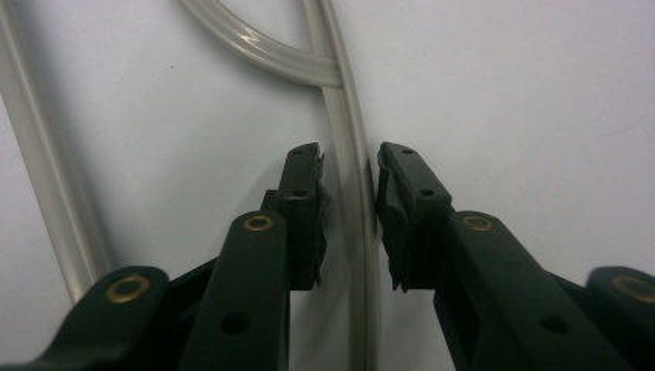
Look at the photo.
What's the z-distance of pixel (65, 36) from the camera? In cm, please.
11.2 centimeters
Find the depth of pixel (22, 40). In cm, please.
10.6 centimeters
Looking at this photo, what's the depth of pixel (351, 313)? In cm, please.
10.0 centimeters
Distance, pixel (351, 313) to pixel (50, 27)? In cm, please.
13.7 centimeters
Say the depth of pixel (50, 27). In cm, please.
11.3 centimeters
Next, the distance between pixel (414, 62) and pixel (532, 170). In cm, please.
5.4 centimeters
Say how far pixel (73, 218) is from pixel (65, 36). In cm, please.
6.5 centimeters
